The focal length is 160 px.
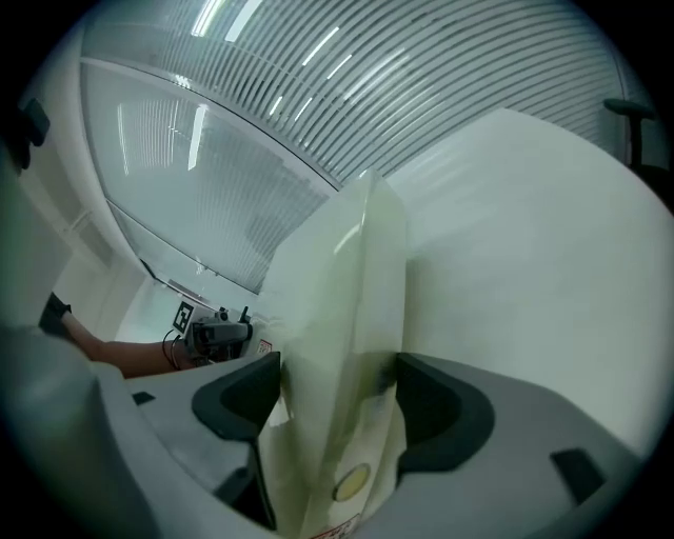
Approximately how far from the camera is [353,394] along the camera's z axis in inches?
2.44

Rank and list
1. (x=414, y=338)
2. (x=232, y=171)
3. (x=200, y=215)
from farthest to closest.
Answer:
(x=200, y=215)
(x=232, y=171)
(x=414, y=338)

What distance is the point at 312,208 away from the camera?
53.5 cm

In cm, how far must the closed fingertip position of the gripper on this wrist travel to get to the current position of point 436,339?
10.5

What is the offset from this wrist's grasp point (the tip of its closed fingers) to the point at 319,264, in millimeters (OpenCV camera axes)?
(-5, -56, 2)

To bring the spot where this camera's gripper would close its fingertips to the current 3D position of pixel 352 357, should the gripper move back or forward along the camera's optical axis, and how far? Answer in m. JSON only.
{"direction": "back", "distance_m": 0.039}

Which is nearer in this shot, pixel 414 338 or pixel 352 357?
pixel 352 357

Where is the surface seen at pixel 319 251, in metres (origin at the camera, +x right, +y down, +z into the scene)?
(-0.013, -0.014, 0.114)

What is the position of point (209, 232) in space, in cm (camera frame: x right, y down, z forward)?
(-65.8, -19.3, 67.7)

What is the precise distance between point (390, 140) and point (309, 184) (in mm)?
269

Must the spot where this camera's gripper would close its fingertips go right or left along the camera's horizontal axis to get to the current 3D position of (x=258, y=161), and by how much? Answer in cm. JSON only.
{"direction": "left", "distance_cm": 23.6}

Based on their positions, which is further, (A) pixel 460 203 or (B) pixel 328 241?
(A) pixel 460 203

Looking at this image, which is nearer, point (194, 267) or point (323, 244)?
point (323, 244)

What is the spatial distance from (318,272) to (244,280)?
43.41 inches

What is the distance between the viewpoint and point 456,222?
166 mm

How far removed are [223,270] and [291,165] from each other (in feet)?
2.942

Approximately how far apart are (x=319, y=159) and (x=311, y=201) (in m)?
0.146

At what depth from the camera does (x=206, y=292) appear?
1.378m

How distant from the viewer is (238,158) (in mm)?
396

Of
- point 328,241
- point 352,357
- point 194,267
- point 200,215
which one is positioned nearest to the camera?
point 352,357

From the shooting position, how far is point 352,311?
2.99 inches

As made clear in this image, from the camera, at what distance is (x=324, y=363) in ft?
0.243

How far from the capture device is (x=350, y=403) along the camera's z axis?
0.060 metres

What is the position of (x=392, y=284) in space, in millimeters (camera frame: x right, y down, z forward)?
(34, 9, 96)

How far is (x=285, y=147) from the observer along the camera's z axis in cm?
36.3

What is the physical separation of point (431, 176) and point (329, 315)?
1.000 ft

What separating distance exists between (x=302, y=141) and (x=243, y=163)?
8.32 inches
